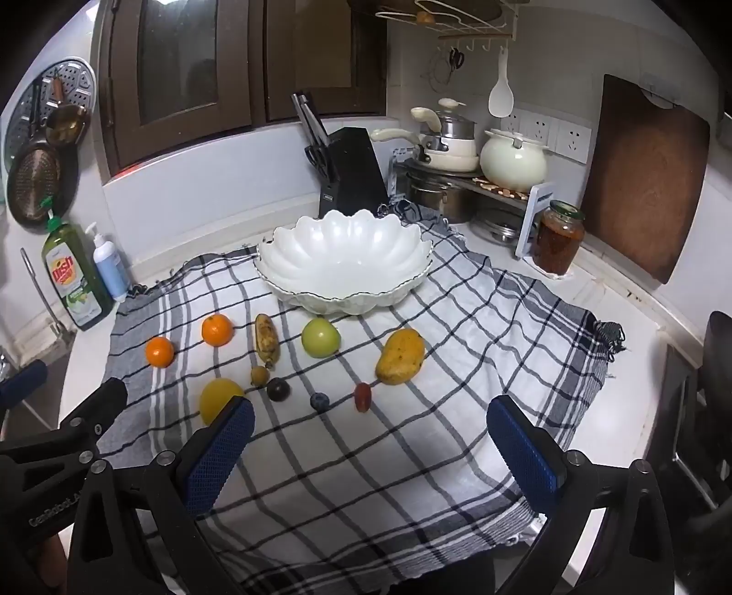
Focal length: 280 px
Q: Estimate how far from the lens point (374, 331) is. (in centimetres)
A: 39.1 cm.
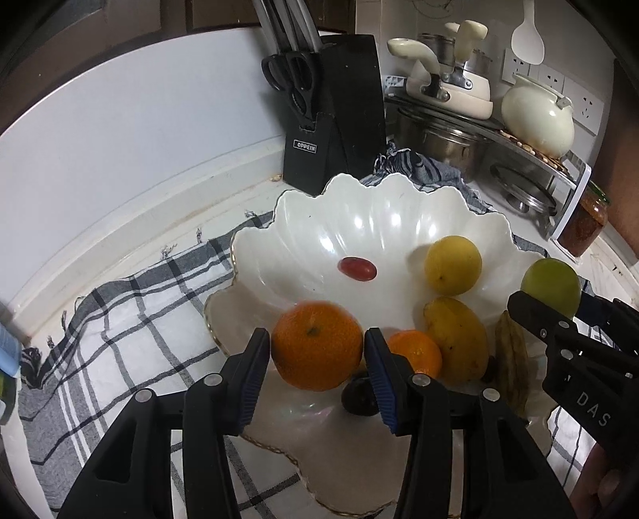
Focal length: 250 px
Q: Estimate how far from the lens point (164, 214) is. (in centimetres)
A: 27.7 cm.
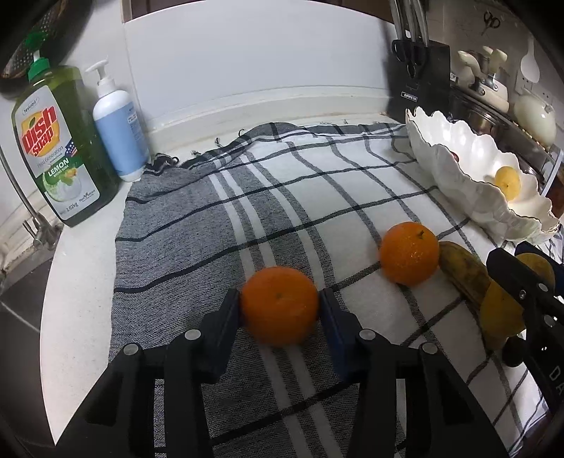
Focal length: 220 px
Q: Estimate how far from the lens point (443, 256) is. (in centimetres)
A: 14.0 cm.
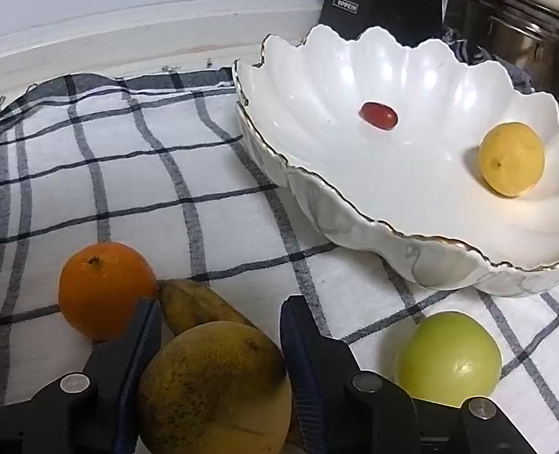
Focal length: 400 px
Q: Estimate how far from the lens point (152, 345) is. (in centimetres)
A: 9.8 cm.
